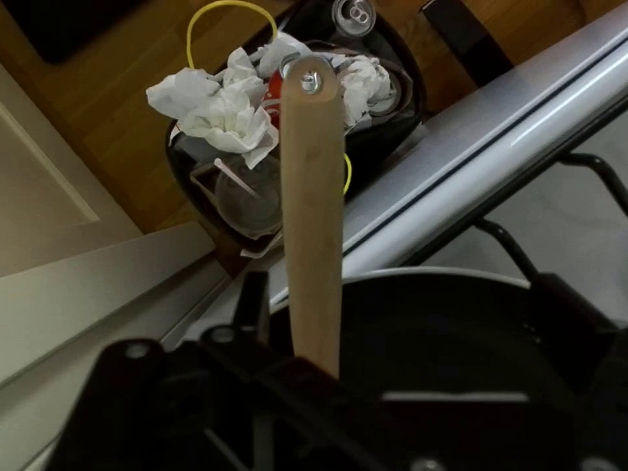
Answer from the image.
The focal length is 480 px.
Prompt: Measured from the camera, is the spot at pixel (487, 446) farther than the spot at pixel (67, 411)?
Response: No

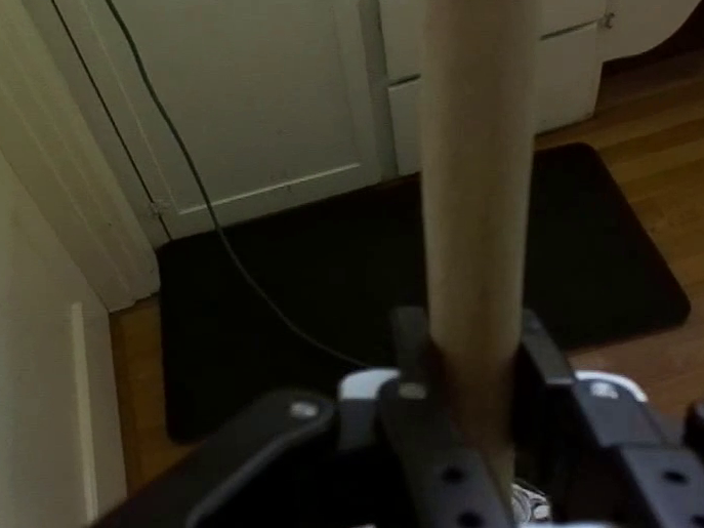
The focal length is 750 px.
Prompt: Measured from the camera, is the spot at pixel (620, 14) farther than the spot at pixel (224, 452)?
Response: Yes

